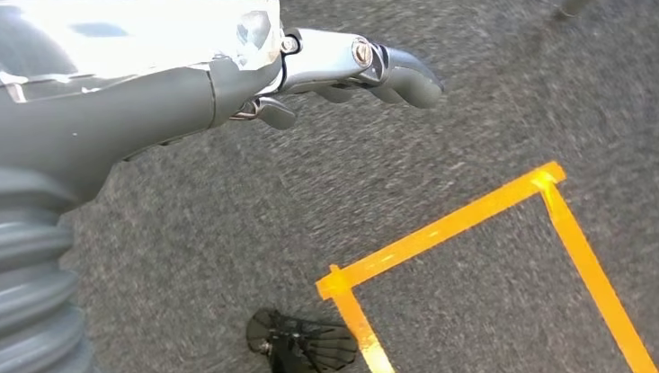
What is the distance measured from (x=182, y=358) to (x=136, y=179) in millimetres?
290

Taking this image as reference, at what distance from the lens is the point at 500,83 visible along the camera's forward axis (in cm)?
57.1

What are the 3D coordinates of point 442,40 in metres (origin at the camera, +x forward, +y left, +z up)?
(0.576, -0.170, 0.218)

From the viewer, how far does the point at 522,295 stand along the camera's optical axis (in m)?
0.56

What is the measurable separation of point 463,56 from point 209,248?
19.04 inches

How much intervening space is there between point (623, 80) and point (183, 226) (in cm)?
70.1

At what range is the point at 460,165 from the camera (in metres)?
0.57

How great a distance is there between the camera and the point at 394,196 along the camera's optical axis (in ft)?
1.91

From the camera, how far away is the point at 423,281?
0.57m

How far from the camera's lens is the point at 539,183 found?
56.5cm

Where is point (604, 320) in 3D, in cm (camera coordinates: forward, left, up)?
(54.9, -40.9, -19.9)

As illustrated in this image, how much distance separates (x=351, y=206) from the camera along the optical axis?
58.5cm

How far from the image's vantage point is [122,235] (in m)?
0.62

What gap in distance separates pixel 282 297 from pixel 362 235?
155mm

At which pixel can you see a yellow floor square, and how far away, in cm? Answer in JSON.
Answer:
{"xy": [502, 273], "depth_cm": 56.2}
